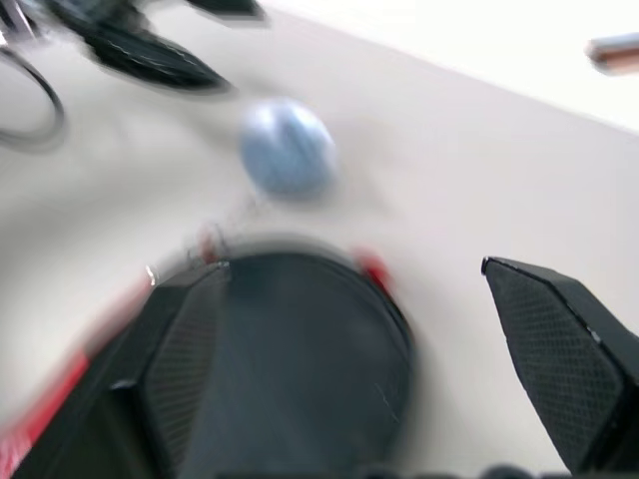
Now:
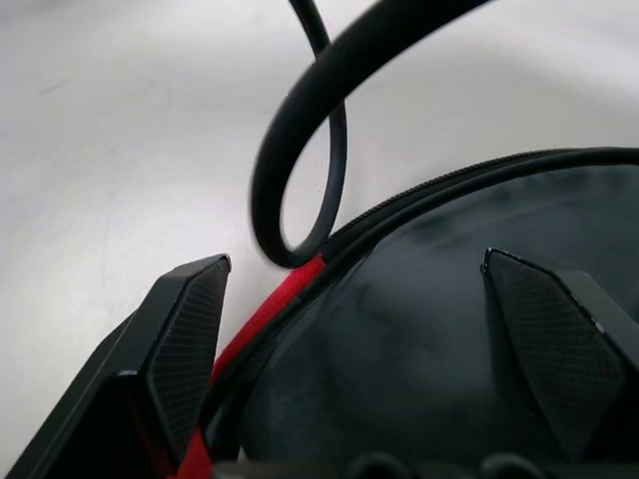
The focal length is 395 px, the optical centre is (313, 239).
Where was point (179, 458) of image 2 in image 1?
on the gripper
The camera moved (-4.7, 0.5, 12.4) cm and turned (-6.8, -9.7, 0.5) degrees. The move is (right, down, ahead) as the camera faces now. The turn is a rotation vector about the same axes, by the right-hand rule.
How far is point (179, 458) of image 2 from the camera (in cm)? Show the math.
Same point in image 1: it moves with the camera, so can't triangulate
Depth ~ 6.8 cm
